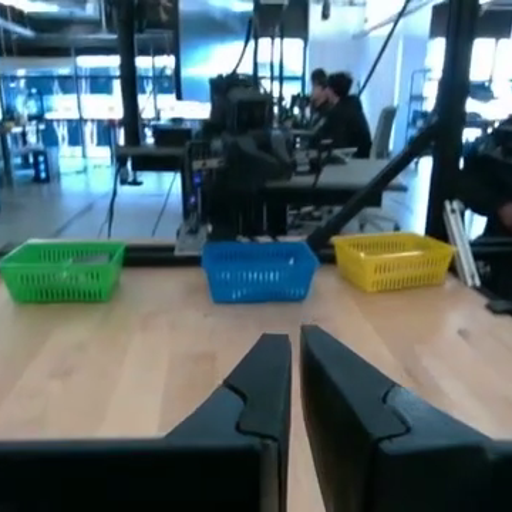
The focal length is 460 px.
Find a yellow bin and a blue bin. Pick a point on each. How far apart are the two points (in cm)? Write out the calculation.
Yellow bin: pixel (390, 262), depth ≈ 63.0 cm
Blue bin: pixel (258, 272), depth ≈ 59.2 cm
Gap in the image plane ≈ 18.2 cm
Depth gap = 63.0 − 59.2 = 3.8 cm
Straight-line distance = √(gap in the image plane² + depth gap²) = √(18.2² + 3.8²) = 18.6 cm
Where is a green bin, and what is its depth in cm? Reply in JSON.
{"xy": [51, 270], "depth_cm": 60.2}
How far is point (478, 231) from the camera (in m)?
0.852
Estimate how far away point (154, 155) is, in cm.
129.0
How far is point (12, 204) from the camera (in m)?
4.052
